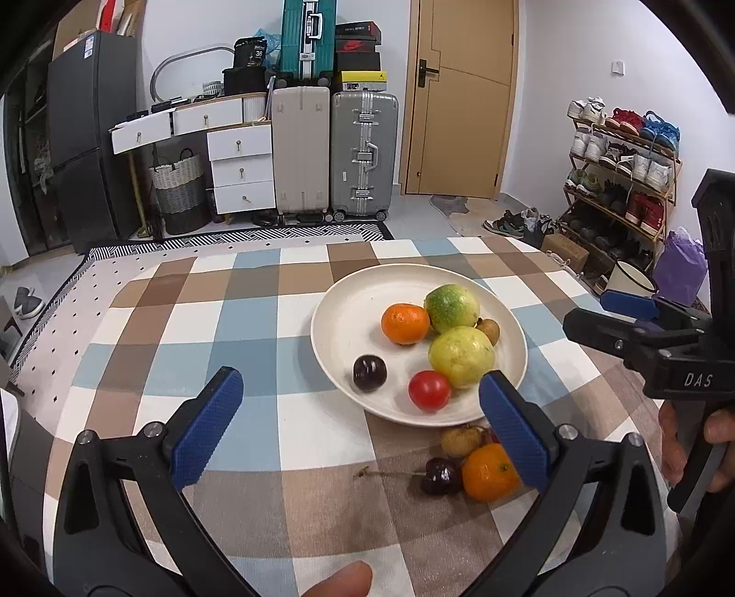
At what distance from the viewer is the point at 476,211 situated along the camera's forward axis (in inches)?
95.25

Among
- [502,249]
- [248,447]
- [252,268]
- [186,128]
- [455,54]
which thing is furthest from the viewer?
[455,54]

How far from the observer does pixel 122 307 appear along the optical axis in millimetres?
327

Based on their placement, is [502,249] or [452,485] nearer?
[452,485]

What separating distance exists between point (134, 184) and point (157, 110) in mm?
667

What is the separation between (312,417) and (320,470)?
0.052 metres

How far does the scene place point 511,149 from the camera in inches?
100.07

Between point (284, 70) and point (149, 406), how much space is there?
1.754m

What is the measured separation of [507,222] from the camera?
2026 mm

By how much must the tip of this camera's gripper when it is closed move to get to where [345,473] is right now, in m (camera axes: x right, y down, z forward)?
(-0.012, 0.116, 0.065)

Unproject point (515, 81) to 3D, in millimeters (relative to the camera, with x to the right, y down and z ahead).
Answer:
(1623, -2157, 2011)

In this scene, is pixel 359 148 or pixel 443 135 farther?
pixel 443 135

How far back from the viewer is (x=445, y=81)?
2001mm

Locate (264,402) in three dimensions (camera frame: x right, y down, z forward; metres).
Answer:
(-0.091, 0.110, 0.244)

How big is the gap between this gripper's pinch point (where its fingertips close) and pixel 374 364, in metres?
0.131

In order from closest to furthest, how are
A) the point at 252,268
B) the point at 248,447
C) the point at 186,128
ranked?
1. the point at 248,447
2. the point at 252,268
3. the point at 186,128

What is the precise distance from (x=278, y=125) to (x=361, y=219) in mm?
861

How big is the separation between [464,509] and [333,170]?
1.780 m

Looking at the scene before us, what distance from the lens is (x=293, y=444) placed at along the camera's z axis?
21.3 cm

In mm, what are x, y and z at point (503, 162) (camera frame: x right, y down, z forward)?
(1581, -1386, 2610)

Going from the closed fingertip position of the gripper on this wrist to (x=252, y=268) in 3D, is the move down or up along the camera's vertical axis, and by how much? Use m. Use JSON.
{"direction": "up", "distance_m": 0.067}

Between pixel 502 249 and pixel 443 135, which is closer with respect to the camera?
pixel 502 249

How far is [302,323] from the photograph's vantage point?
336 millimetres

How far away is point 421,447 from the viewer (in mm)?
216

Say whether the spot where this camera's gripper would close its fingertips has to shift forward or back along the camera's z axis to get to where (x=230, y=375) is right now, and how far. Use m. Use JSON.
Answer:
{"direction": "back", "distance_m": 0.036}

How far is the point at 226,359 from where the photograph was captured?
0.923 feet

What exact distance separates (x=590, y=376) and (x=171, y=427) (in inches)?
16.57
